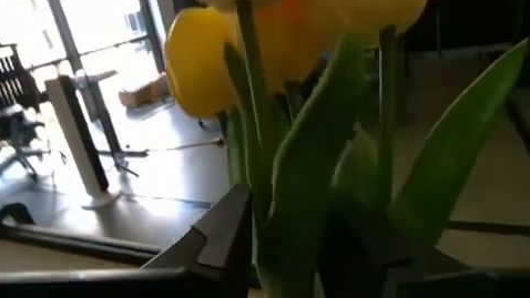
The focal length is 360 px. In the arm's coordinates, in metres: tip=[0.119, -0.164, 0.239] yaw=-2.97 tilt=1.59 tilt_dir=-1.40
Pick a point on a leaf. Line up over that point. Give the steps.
Leaf: at (304, 191)
Going straight down, the gripper lands at: (288, 196)
Offset right in the picture ≈ 0.003 m
Offset up in the picture ≈ -0.023 m
Picture right, in the arm's axes = (cos(yaw), sin(yaw)) = (cos(-2.97), sin(-2.97)) = (-0.985, -0.171)
Picture up, in the arm's axes = (-sin(yaw), cos(yaw)) = (0.171, -0.985)
Move = offset right × picture right + offset up × picture up = 0.003 × (-0.985, -0.171) + (-0.023) × (0.171, -0.985) = (-0.007, 0.022) m
New position = tip + move = (0.119, -0.164) + (-0.007, 0.022) = (0.112, -0.142) m
Distance to move = √((-0.007)² + 0.022²) = 0.023 m
Lined up to begin with (within 0.02 m)? 0.023 ≥ 0.02, so no
